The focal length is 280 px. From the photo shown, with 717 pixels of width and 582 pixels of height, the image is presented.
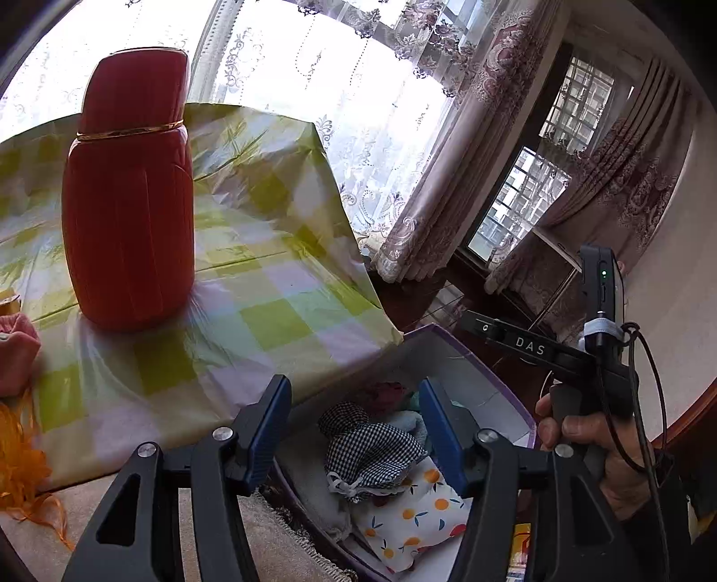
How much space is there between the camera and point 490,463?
0.207ft

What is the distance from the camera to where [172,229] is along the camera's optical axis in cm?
16.5

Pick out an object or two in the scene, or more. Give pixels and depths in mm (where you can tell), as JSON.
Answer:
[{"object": "orange mesh bag", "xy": [20, 461]}, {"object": "yellow-checked tablecloth", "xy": [269, 286], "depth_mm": 299}, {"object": "black-and-white checked pouch", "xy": [370, 447], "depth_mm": 257}, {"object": "purple-rimmed storage box", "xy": [453, 340], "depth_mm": 397}, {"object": "tall red thermos", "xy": [128, 192]}, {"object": "pink pouch", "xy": [16, 353]}]

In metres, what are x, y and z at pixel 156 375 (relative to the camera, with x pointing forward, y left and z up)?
(0.175, 0.157, -0.053)

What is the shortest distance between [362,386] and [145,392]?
0.935 ft

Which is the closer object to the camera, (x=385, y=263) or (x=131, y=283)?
(x=131, y=283)

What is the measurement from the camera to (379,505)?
247mm

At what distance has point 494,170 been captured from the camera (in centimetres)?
117.6

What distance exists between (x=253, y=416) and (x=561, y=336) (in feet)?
7.48

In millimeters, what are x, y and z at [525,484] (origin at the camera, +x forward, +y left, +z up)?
(60, -53, -54)

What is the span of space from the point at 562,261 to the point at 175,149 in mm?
2121

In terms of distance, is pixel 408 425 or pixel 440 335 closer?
pixel 408 425

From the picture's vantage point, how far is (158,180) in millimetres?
135

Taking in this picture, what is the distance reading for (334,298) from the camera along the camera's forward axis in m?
0.32

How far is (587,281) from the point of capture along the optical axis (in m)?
0.14

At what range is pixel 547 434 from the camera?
157 mm

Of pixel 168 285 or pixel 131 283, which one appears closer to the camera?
pixel 131 283

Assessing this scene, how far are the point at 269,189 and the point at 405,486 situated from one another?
44.6 cm
